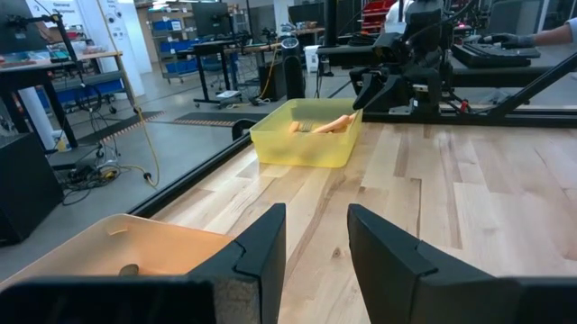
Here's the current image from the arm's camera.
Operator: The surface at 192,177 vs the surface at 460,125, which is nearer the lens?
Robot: It's the surface at 192,177.
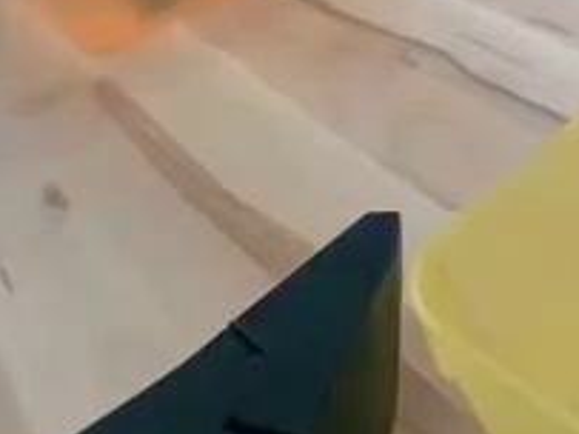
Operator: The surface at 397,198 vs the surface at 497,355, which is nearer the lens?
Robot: It's the surface at 497,355.
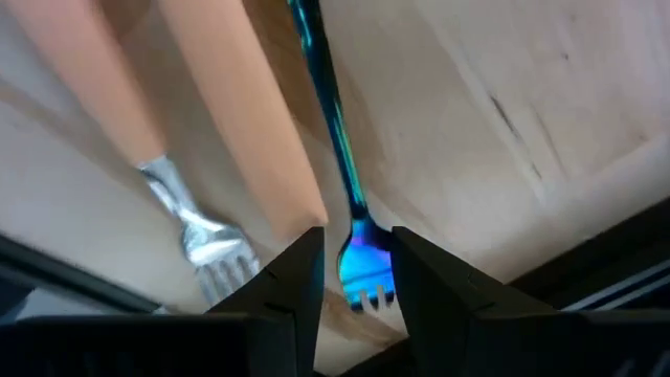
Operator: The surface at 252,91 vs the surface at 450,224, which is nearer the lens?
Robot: It's the surface at 252,91.
